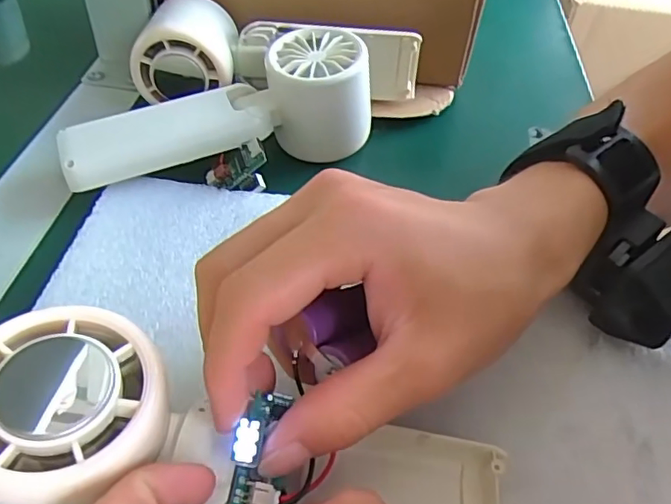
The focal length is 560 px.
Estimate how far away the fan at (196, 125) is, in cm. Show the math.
Edge pixels: (56, 135), (371, 98)
Real size: about 16.5 cm
Apparent size = sqrt((371 - 56)^2 + (135 - 98)^2) = 317 px
Depth = focal length * real size / apparent size = 560 * 16.5 / 317 = 29.1 cm
